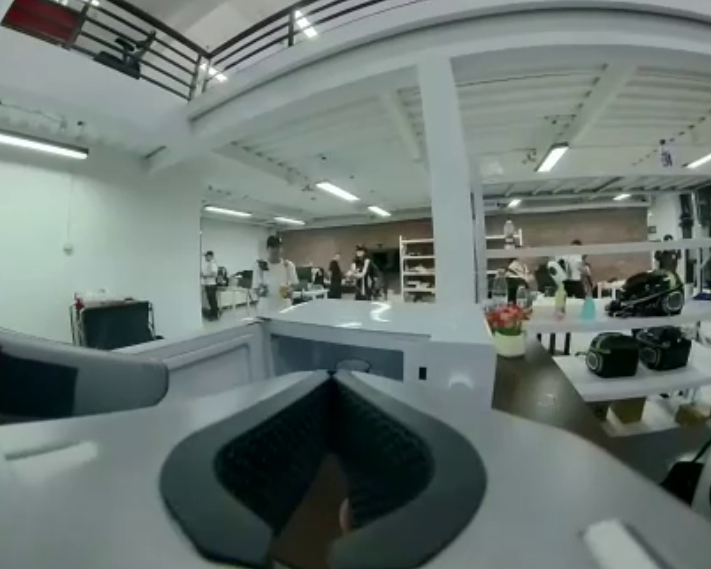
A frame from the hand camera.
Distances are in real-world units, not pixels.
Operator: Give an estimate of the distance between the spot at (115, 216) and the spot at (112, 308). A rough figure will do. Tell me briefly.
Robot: 1.2 m or so.
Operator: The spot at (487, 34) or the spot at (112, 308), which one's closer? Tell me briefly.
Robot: Should be the spot at (487, 34).
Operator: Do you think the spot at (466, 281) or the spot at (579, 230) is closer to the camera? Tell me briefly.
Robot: The spot at (466, 281), by the look of it.
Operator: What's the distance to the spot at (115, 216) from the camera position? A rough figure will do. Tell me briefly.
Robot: Depth: 2.5 m.
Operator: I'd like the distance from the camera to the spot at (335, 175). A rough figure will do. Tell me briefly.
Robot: About 4.2 m from the camera.
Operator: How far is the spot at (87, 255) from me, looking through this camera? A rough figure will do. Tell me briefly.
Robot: 2.2 m, roughly.
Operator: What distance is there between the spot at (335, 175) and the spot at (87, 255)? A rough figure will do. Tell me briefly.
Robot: Best guess: 3.7 m.
